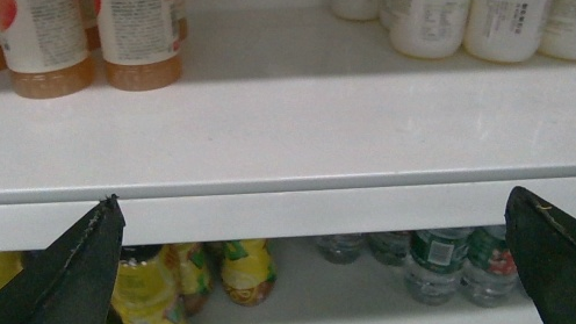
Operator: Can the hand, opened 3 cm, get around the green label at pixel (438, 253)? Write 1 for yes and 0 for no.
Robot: 0
